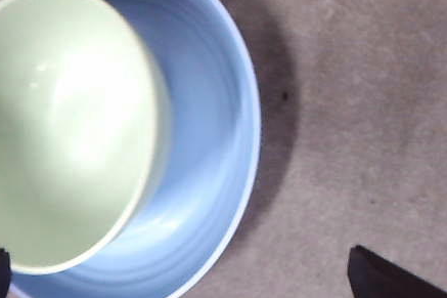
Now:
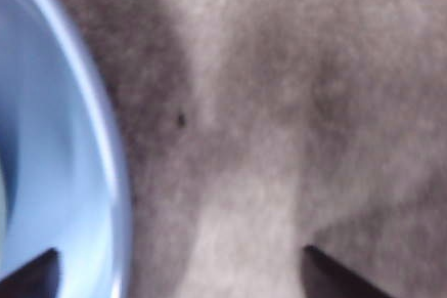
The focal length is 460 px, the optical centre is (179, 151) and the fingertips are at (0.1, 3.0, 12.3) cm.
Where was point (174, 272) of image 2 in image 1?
[270, 193]
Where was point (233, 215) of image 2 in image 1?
[315, 152]
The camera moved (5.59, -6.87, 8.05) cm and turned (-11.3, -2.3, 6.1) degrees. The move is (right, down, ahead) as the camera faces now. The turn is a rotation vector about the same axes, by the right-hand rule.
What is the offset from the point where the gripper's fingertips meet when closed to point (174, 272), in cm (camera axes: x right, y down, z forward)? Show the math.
Match in image 1: (270, 193)
Lens distortion: small
Corrected for the turn = (270, 193) rotated by (11.3, 2.3, -6.1) degrees = (289, 91)
Parallax in y = 91 - 272 = -181 px
Pixels from centre = 91 - 151 = -60 px
Depth = (focal length * move down - pixels from centre * move ahead) / parallax = (460 * (-6.87) - (-60) * 8.05) / (-181) = (-3160.2 - (-483)) / (-181) = -2677.2 / (-181) = 14.8 cm
Right of the camera = (x - centre x) * depth / focal length = (174 - 179) * 14.8 / 460 = -0.2 cm
Down from the camera = (y - centre y) * depth / focal length = (272 - 151) * 14.8 / 460 = 3.9 cm
Offset = (right, down, depth) - fingertips = (-0.2, 3.9, 14.8) - (0.1, 3.0, 12.3) = (-0.3, 0.9, 2.5) cm
Is that point where the fingertips would close? no
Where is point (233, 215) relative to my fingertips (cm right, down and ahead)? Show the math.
Match in image 1: (315, 152)
Lens distortion: small
Corrected for the turn = (315, 152) rotated by (11.3, 2.3, -6.1) degrees = (333, 44)
Parallax in y = 44 - 215 = -171 px
Pixels from centre = 44 - 151 = -107 px
Depth = (focal length * move down - pixels from centre * move ahead) / parallax = (460 * (-6.87) - (-107) * 8.05) / (-171) = (-3160.2 - (-861.35)) / (-171) = -2298.85 / (-171) = 13.4 cm
Right of the camera = (x - centre x) * depth / focal length = (233 - 179) * 13.4 / 460 = 1.6 cm
Down from the camera = (y - centre y) * depth / focal length = (215 - 151) * 13.4 / 460 = 1.9 cm
Offset = (right, down, depth) - fingertips = (1.6, 1.9, 13.4) - (0.1, 3.0, 12.3) = (1.5, -1.1, 1.1) cm
Is that point where the fingertips would close? maybe
